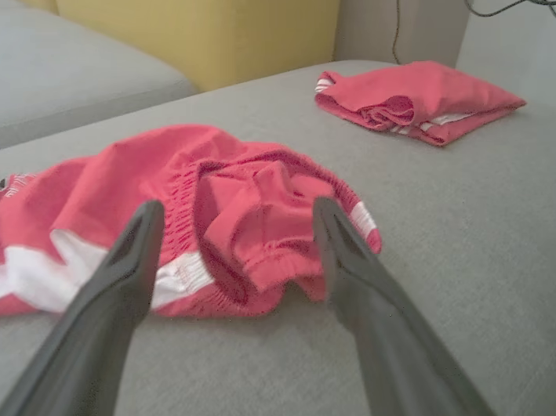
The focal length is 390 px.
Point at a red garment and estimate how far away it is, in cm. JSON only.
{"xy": [419, 99], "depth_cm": 38.5}
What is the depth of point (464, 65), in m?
0.876
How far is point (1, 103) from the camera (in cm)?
59.2
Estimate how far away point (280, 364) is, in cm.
20.6
